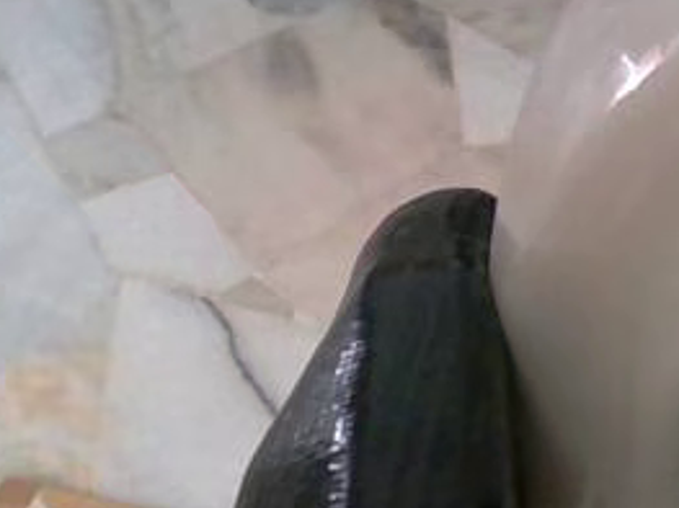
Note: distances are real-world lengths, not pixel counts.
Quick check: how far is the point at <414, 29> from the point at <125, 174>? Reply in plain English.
The 3D distance between the point at <414, 29> and the point at <125, 174> comes to 41.4 centimeters.
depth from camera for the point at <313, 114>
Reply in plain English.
The photo places the point at <313, 114> at a depth of 121.1 centimeters.
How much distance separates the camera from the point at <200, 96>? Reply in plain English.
From where the picture was taken, the point at <200, 96> is about 124.1 centimeters away.
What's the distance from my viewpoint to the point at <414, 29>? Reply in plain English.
The camera's distance to the point at <414, 29> comes out to 132.2 centimeters.
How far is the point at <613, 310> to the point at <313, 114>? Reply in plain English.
The real-world distance between the point at <613, 310> and the point at <313, 114> is approximately 115.9 centimeters.
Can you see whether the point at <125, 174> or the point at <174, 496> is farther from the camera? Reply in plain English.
Of the pair the point at <125, 174> and the point at <174, 496>, the one farther out is the point at <125, 174>.
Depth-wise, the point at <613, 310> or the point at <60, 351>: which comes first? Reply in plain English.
Of the point at <613, 310> and the point at <60, 351>, the shallower in depth is the point at <613, 310>.
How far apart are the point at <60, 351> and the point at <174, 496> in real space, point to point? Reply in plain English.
The point at <60, 351> and the point at <174, 496> sit about 19.1 centimeters from each other.
